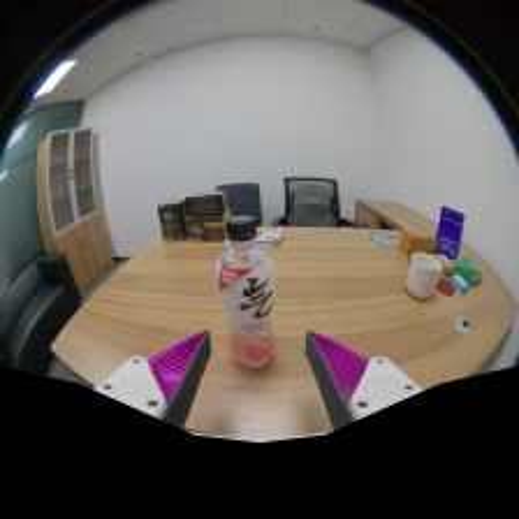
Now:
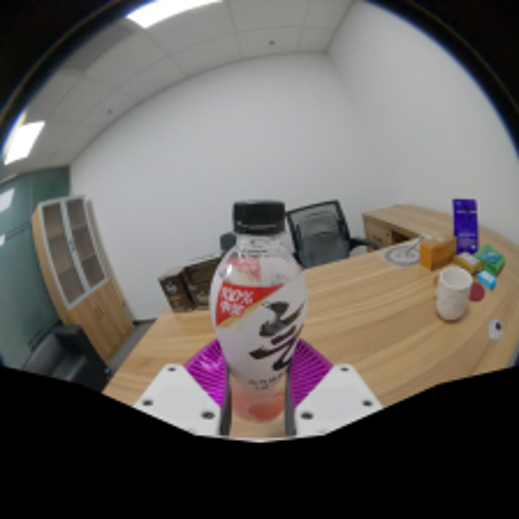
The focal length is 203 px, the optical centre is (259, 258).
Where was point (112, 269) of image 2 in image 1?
[104, 203]
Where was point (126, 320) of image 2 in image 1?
[107, 255]
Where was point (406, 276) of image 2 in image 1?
[383, 254]
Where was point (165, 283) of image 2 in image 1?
[163, 211]
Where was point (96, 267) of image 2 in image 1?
[89, 198]
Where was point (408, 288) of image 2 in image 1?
[383, 263]
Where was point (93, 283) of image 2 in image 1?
[83, 214]
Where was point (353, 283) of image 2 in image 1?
[334, 246]
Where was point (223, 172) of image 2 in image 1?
[235, 128]
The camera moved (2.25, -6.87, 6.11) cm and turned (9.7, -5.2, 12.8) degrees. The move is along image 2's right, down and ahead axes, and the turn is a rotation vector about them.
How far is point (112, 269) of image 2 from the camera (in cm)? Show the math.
Same point in image 1: (104, 203)
Lens distortion: too large to triangulate
Depth ≈ 198.4 cm
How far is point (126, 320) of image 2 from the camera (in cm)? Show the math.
Same point in image 1: (107, 255)
Lens distortion: too large to triangulate
Depth ≈ 198.6 cm
